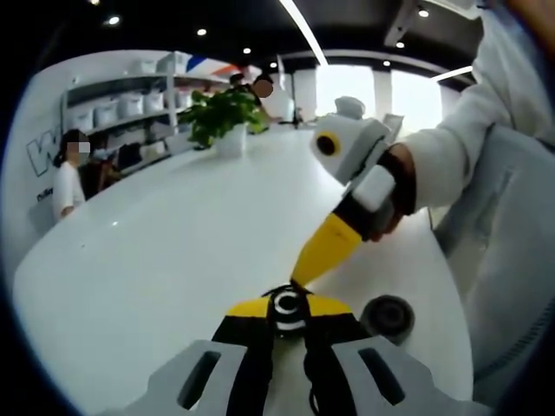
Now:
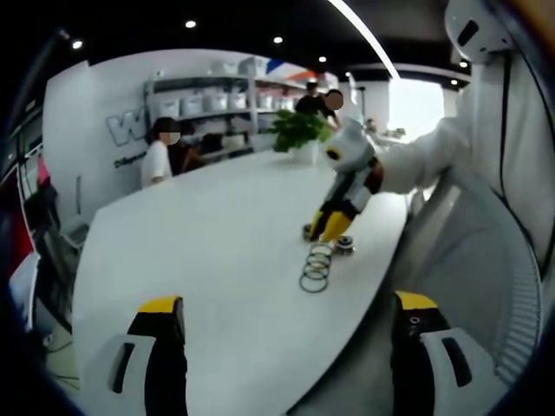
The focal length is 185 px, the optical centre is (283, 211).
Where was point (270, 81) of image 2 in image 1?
[190, 77]
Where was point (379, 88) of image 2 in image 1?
[305, 77]
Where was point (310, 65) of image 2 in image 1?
[234, 59]
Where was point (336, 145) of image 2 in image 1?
moved
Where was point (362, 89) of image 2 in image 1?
[292, 74]
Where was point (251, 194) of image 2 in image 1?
[152, 217]
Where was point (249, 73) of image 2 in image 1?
[168, 70]
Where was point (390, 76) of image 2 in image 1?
[318, 64]
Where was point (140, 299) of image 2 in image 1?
out of view
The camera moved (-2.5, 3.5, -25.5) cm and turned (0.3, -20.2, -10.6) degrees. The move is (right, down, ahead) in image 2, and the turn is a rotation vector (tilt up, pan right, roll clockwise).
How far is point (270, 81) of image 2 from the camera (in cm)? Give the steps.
Same point in image 1: (190, 77)
Lens distortion: too large to triangulate
Depth by eye ≈ 234.6 cm
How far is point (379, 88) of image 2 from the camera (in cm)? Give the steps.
Same point in image 1: (305, 77)
Lens distortion: too large to triangulate
Depth by eye ≈ 375.1 cm
